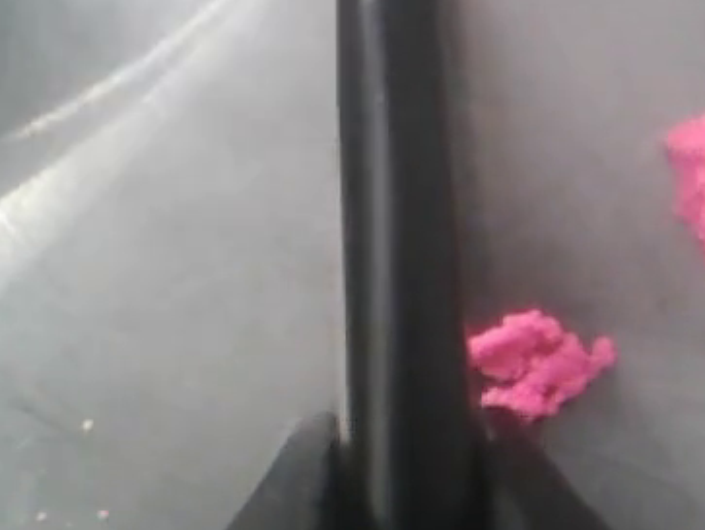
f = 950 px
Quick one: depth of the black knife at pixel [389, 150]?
Around 4.4 inches.
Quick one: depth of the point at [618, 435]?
Around 4.8 inches.
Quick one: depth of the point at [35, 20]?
Around 5.4 inches.
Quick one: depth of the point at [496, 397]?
Around 4.9 inches.
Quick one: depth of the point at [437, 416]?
Around 4.0 inches.
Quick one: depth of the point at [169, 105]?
Around 5.3 inches.
